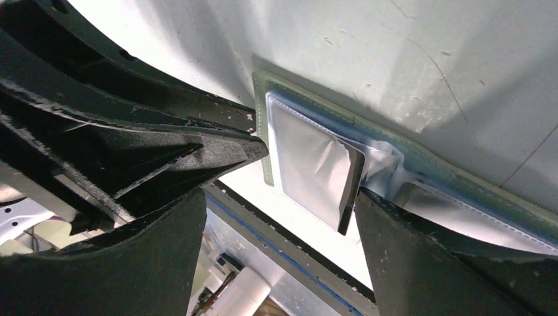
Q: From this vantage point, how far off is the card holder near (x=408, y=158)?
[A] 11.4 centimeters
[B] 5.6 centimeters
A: A
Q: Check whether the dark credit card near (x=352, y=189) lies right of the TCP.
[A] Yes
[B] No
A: A
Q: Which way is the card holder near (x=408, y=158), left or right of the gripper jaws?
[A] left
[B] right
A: B
